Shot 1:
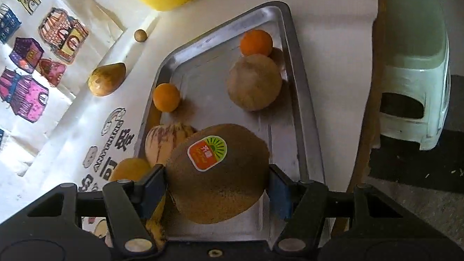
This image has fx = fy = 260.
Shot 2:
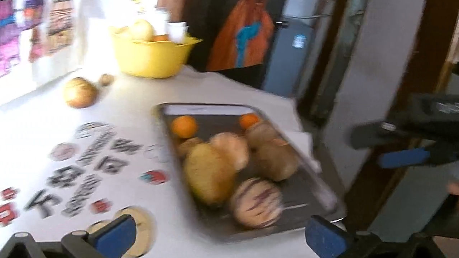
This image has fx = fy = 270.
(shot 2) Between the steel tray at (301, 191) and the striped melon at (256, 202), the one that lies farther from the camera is the steel tray.
